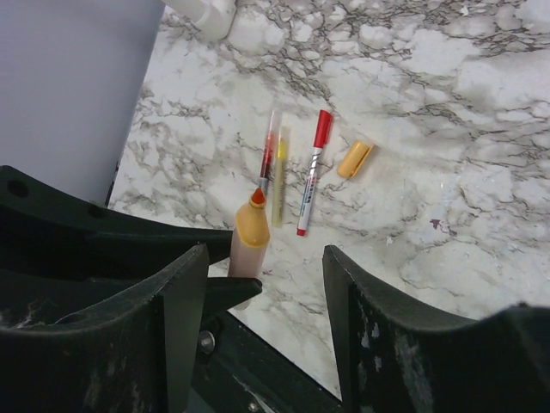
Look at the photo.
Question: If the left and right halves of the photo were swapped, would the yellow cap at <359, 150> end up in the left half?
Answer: yes

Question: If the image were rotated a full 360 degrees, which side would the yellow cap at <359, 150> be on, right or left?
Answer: right

